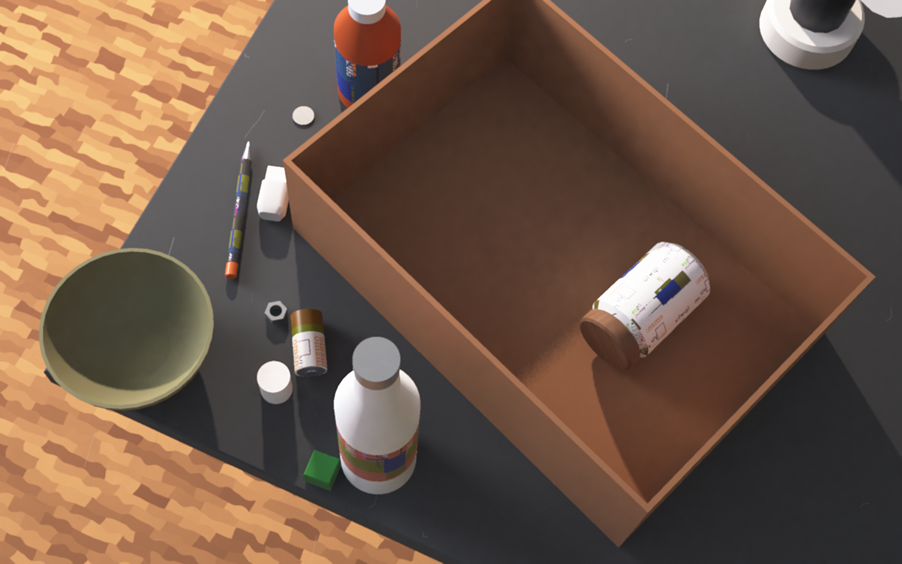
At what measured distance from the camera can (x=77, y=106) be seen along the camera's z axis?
212.4 centimetres

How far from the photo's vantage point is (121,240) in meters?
2.030

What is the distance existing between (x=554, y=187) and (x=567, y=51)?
0.391 feet

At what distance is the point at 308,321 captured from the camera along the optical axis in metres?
1.016

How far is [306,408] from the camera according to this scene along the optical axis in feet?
3.329

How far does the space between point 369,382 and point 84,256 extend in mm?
1345

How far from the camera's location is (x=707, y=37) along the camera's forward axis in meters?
1.175

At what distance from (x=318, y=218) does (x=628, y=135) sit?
0.280m

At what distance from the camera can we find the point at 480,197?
1.094 meters

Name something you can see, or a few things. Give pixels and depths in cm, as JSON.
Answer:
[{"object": "plug", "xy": [273, 195], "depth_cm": 106.6}, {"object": "nut", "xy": [273, 307], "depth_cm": 104.3}]

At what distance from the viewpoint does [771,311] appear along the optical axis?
106.4 cm

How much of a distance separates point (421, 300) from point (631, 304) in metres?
0.174

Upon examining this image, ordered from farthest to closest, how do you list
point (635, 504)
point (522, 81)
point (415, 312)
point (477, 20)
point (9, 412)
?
point (9, 412)
point (522, 81)
point (477, 20)
point (415, 312)
point (635, 504)

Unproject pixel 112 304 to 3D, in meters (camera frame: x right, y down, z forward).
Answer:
(-0.278, 0.018, 1.031)

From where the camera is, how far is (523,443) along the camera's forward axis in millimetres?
986

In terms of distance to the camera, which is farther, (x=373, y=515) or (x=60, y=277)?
(x=60, y=277)

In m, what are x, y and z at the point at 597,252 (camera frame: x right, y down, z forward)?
(0.126, -0.025, 1.078)

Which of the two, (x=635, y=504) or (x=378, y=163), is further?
(x=378, y=163)
